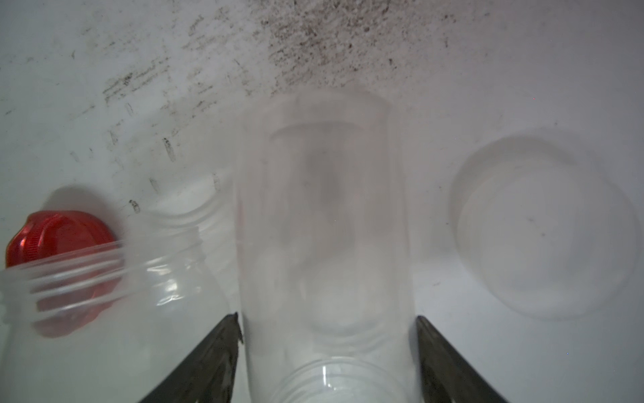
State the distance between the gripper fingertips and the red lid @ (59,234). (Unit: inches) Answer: approx. 6.4 in
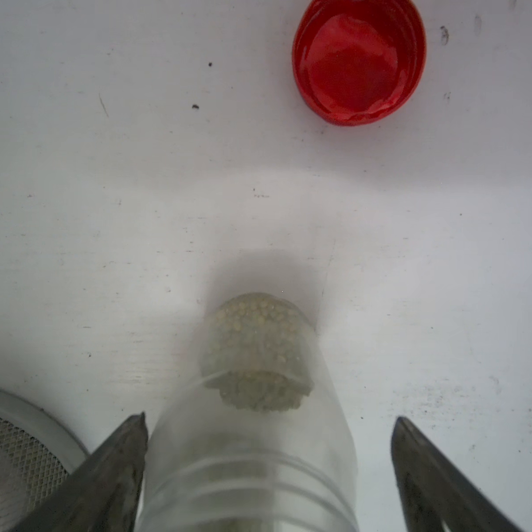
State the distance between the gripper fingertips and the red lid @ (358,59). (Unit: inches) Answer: approx. 6.7 in
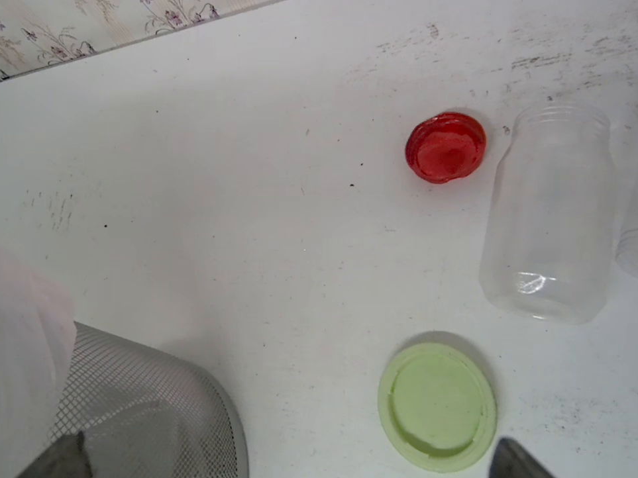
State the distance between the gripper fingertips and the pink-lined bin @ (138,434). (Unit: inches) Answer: approx. 8.2 in
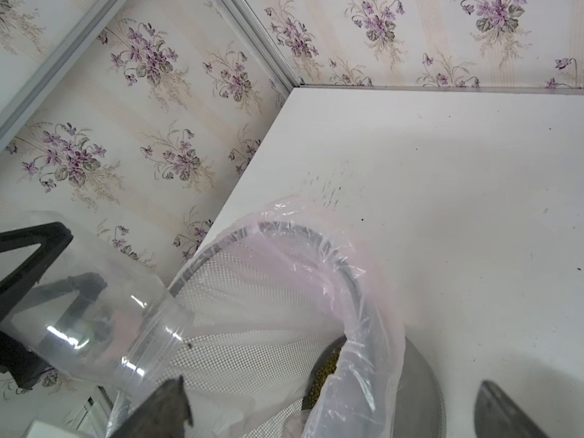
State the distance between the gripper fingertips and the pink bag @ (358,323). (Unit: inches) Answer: approx. 5.0 in
